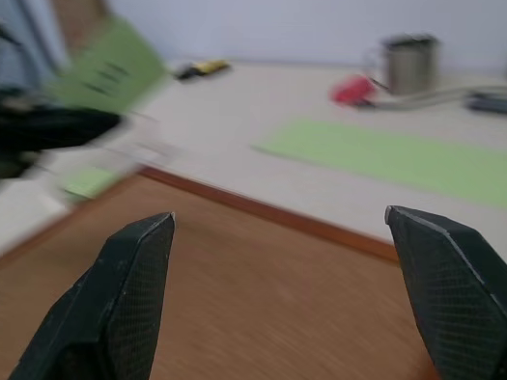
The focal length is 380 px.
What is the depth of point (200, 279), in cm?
30.0
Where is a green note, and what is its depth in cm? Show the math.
Location: (118, 67)
Edges: (81, 105), (145, 41)
Span in pixels = sqrt((145 - 81)^2 + (105 - 41)^2) = 91 px
True span ≈ 6.4 cm
Depth = focal length * true span / span in pixels = 380 * 6.4 / 91 = 26.7 cm
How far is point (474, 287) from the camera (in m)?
0.065
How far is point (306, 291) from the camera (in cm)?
27.0
